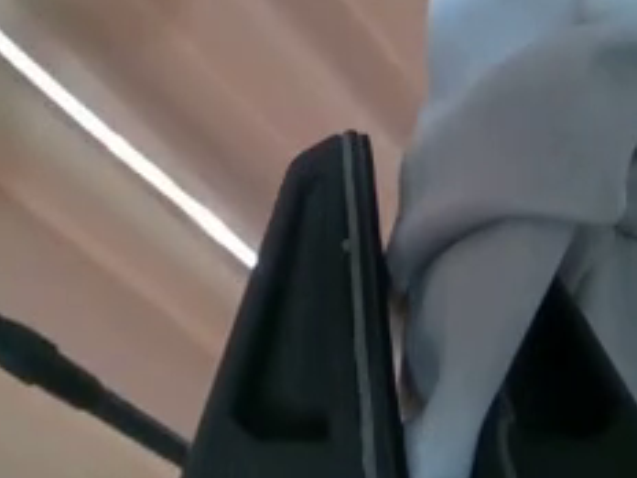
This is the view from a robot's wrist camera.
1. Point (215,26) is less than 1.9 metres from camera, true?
yep
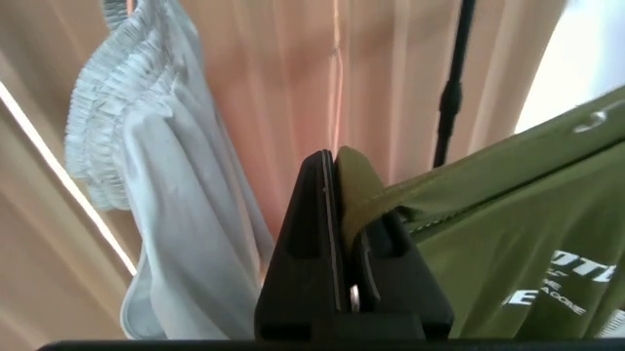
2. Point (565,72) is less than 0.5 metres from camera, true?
nope
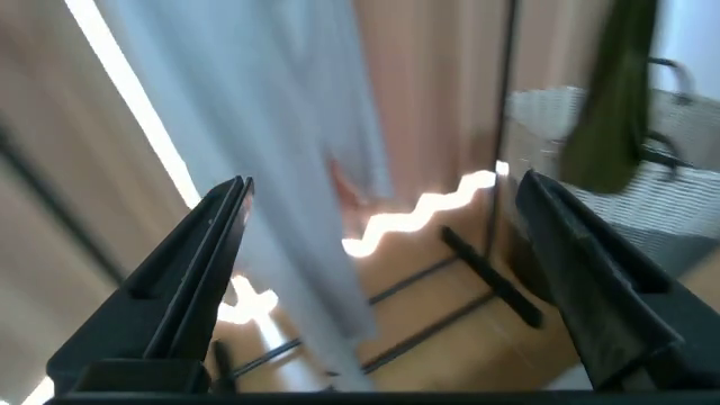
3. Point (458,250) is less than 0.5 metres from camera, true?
nope
